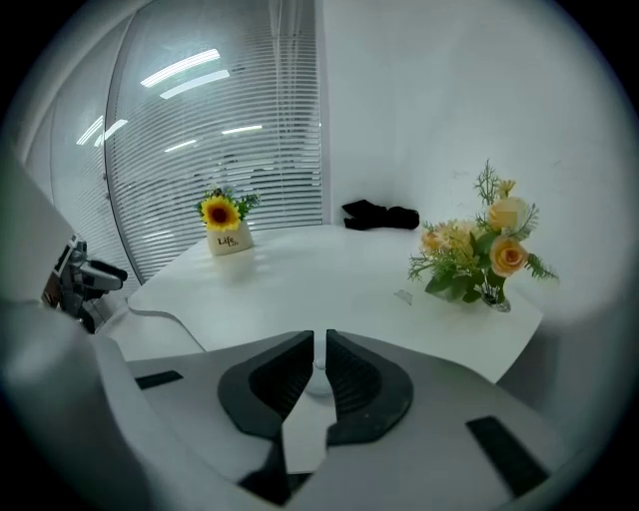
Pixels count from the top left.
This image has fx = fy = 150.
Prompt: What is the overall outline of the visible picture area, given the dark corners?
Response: Roughly circular

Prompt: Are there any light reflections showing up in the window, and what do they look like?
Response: Yes, bright white streaks

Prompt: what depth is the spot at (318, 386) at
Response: 4.5 in.

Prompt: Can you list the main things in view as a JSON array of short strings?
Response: ["white table", "sunflower in a white pot", "peach and yellow flower arrangement", "black bundle", "window blinds", "black gripper fingers", "dark mechanical device at the left", "white wall"]

